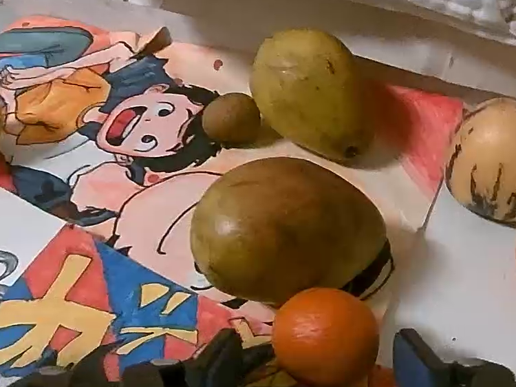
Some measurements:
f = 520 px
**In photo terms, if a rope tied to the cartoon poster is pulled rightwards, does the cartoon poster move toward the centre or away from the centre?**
toward the centre

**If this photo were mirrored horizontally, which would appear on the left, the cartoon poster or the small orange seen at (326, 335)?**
the small orange

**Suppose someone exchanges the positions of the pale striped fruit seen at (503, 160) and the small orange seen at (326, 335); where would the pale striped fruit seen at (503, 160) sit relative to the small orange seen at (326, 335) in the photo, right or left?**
left

